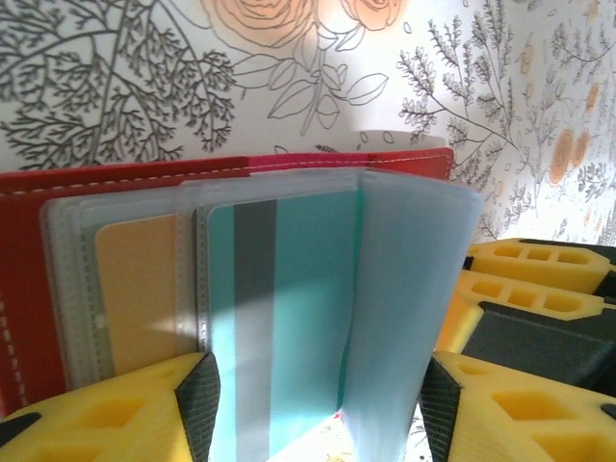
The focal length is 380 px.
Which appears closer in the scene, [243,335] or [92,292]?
[92,292]

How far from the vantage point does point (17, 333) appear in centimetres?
7.0

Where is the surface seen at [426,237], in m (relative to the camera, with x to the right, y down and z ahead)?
(0.028, 0.001, 0.090)

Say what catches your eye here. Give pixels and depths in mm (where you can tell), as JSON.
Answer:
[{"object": "card holder", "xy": [115, 178], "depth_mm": 78}, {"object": "teal card", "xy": [298, 289], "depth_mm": 105}, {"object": "orange card", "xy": [135, 289], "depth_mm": 79}, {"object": "loose clear sleeve", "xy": [414, 289]}]

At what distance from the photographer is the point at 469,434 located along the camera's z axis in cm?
6.6

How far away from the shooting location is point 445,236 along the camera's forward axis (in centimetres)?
8.5

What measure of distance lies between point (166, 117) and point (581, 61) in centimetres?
27.6

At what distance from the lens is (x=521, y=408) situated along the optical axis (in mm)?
71

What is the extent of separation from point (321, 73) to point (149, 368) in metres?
0.09

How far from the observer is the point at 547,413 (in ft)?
0.22

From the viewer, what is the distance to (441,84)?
0.487 feet

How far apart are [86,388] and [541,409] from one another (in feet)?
0.28

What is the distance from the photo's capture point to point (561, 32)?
8.28 inches

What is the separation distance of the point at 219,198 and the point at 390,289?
5.2 cm

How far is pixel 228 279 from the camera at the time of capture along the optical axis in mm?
90

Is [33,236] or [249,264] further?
[249,264]

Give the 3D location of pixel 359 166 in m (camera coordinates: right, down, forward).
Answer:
(0.016, -0.022, 0.128)

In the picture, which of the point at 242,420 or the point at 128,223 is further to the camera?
the point at 242,420
